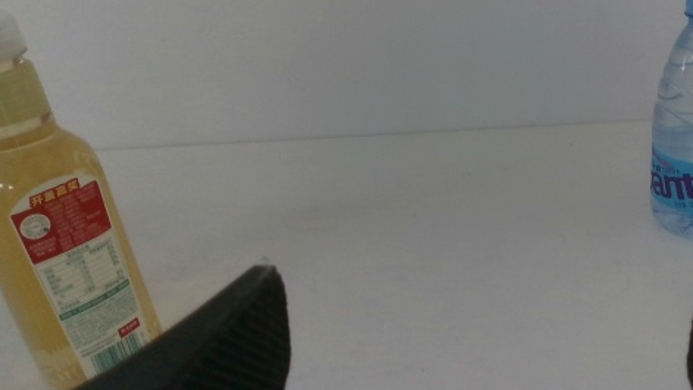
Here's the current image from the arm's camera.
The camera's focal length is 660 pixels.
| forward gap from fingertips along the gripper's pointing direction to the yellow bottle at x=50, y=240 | 16.9 cm. |
